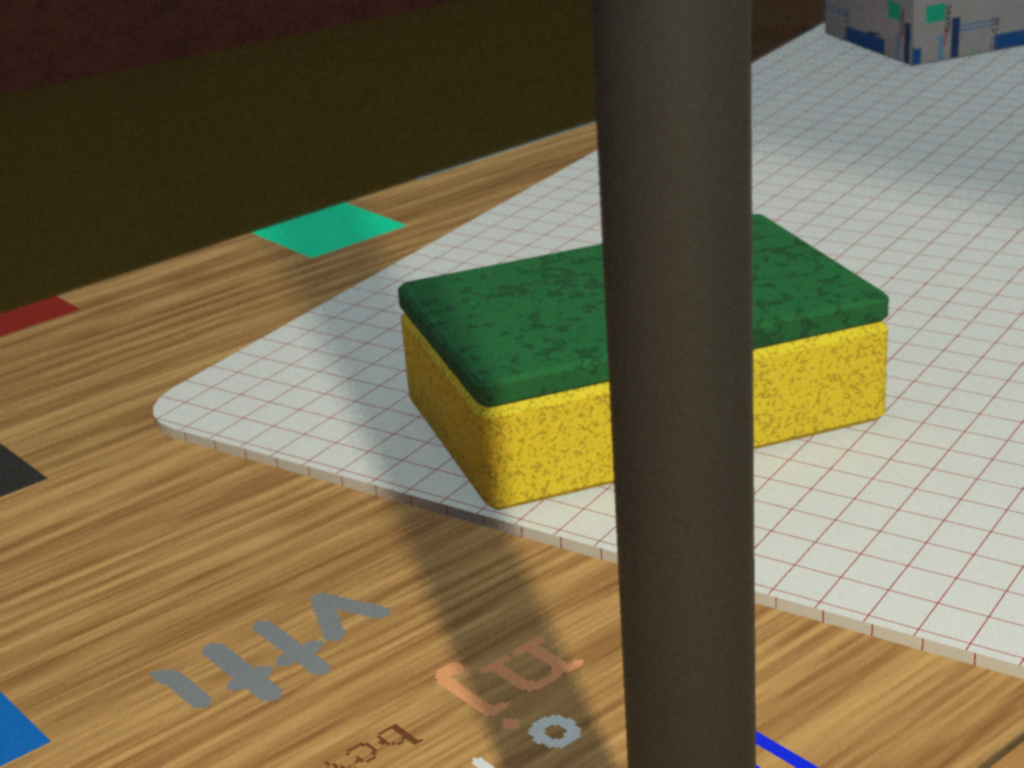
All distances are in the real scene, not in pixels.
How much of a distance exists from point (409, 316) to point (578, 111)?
9.812 feet

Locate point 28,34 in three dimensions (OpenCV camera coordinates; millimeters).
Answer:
(-1097, -793, 3740)

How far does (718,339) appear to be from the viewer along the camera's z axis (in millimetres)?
159

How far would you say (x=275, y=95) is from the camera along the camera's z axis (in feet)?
11.747

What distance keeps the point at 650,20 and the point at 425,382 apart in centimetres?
22.9

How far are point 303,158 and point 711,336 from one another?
3.054 metres

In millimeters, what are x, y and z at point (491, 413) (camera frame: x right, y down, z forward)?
(-4, 6, 331)

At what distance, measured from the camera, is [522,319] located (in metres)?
0.354

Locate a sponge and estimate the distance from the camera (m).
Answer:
(546, 361), 0.334 m

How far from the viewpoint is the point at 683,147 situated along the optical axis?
0.150 metres

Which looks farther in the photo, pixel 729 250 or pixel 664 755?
pixel 664 755

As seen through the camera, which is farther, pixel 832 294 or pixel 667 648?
pixel 832 294

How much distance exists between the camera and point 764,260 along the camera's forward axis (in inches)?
14.77

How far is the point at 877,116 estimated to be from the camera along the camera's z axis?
56.9cm

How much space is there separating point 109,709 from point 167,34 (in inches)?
149.61

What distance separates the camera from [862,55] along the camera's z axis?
0.642 meters

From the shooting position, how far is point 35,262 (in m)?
2.736
